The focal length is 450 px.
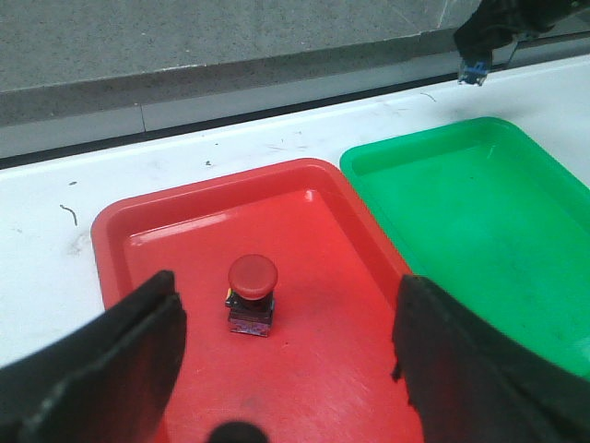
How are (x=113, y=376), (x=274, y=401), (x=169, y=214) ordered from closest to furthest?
(x=113, y=376) → (x=274, y=401) → (x=169, y=214)

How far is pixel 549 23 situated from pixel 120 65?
0.442m

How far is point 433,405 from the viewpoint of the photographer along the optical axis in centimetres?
9.3

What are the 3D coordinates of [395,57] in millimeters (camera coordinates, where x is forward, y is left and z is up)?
(620, -136, 196)

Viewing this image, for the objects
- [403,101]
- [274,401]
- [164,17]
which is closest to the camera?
[274,401]

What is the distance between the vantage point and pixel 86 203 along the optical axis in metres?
0.481

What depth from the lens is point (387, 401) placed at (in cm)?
36.7

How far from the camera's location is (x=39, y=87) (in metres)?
0.453

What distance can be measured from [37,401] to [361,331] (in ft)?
1.207

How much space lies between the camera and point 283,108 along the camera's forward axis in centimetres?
62.8

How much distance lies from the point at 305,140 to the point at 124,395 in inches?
20.35

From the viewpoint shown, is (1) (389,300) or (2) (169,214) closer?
(1) (389,300)

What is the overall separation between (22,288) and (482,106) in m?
0.623

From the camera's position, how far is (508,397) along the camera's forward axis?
0.228 ft

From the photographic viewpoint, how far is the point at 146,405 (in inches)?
3.60

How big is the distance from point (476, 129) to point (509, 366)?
1.855 ft

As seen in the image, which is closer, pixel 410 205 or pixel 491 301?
pixel 491 301

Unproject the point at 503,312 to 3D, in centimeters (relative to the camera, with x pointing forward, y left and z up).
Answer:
(43.4, -19.8, -10.6)

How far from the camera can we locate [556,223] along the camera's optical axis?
1.703ft

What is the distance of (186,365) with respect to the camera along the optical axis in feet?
1.220

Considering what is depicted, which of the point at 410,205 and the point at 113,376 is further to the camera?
the point at 410,205

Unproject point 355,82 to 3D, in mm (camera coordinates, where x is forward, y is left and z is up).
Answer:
(642, -85, 168)

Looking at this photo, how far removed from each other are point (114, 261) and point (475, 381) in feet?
1.248
